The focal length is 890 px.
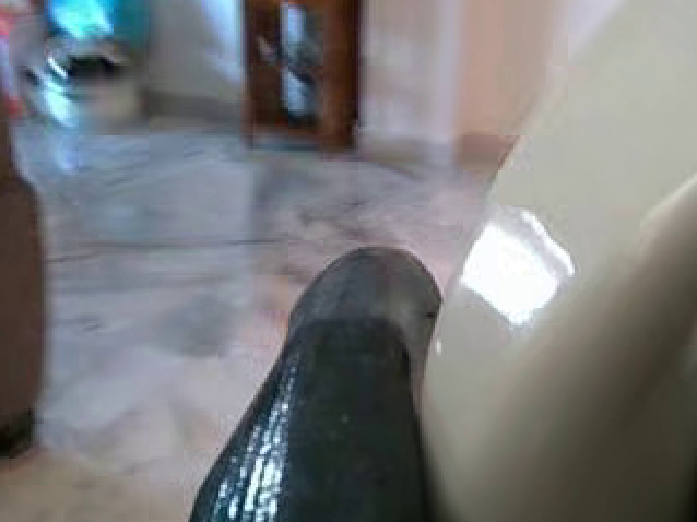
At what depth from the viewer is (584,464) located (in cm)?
5.5

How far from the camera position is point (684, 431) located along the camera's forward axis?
0.182 feet

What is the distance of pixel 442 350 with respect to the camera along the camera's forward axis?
0.206 ft

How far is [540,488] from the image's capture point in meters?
0.056
